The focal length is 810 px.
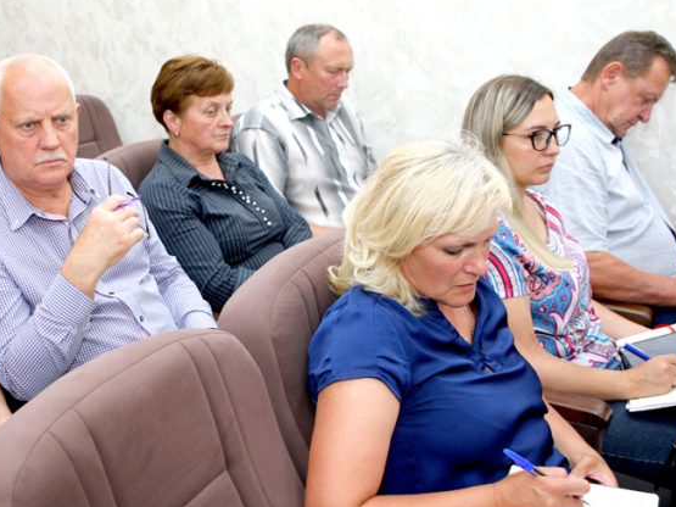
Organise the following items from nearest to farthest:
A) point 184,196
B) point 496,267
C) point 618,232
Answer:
point 496,267
point 184,196
point 618,232

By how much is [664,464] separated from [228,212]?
130 cm

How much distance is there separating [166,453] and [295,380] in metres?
0.36

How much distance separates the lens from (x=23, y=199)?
172 cm

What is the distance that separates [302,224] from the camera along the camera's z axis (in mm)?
2650

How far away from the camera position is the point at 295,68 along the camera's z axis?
115 inches

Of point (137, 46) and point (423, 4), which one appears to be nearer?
point (423, 4)

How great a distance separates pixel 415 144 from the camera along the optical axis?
1.46 m

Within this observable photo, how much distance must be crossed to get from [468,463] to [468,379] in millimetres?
138

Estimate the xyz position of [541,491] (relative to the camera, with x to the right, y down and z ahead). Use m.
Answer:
(0.30, 0.35, 1.23)

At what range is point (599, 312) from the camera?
234 cm

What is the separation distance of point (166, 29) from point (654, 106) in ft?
6.83

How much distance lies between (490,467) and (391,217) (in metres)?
0.45

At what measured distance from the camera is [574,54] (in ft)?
9.97

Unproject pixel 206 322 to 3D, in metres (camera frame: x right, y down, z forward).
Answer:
(-0.33, 0.17, 2.02)

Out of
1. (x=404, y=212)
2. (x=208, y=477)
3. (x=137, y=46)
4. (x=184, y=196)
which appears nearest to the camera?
(x=208, y=477)

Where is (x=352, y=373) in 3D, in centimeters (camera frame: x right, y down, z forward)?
(2, 19, 126)

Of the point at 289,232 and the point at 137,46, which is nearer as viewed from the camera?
the point at 289,232

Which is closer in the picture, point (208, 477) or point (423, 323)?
point (208, 477)

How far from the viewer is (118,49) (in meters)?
3.82

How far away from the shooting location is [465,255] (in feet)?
4.58

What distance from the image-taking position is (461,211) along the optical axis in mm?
1363

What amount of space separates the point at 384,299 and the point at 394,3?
2126 mm
